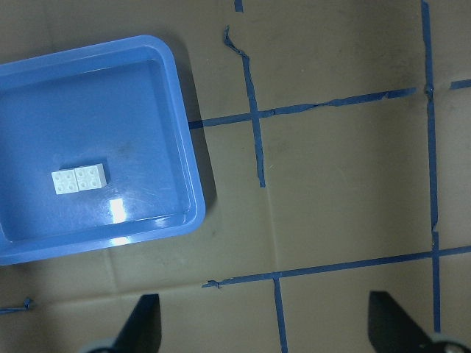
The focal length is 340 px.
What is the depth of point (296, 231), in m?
0.503
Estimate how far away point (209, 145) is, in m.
0.481
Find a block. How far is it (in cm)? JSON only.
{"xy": [90, 176], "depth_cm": 47.3}
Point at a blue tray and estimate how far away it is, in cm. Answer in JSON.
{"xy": [100, 103], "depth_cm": 47.3}
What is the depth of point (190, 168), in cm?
45.9
